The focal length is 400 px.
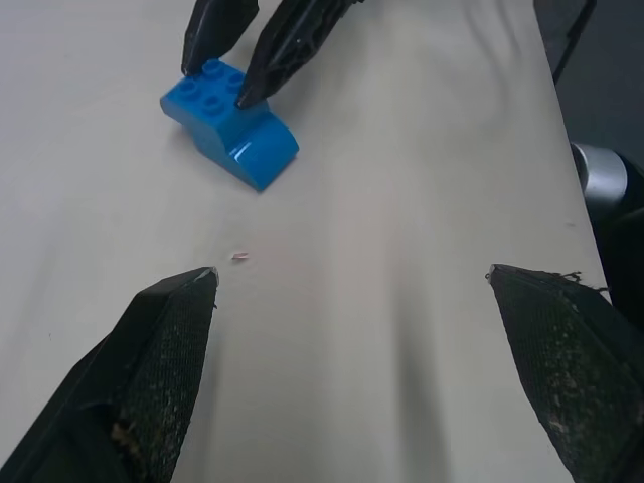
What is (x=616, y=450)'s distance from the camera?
0.197 ft

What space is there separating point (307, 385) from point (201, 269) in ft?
0.238

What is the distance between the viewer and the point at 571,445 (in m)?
0.070

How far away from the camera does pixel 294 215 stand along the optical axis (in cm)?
18.7

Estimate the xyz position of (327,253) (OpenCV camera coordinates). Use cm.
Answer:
(0.2, 0.4, 17.8)

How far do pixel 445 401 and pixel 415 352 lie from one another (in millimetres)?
21

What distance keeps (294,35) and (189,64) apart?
2.08 inches

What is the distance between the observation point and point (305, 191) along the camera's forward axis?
194mm

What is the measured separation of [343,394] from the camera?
0.149m

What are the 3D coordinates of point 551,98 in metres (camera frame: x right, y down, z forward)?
(0.134, -0.085, 0.229)

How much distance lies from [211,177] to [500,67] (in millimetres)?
185

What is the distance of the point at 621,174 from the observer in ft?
1.041

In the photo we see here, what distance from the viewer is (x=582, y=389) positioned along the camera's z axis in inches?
2.64

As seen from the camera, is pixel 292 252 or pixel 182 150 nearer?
pixel 292 252

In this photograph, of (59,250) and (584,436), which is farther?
(59,250)

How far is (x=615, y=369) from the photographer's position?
0.198ft

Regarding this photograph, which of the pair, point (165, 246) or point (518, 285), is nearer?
point (518, 285)

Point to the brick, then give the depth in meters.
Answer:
(229,121), 0.168 meters
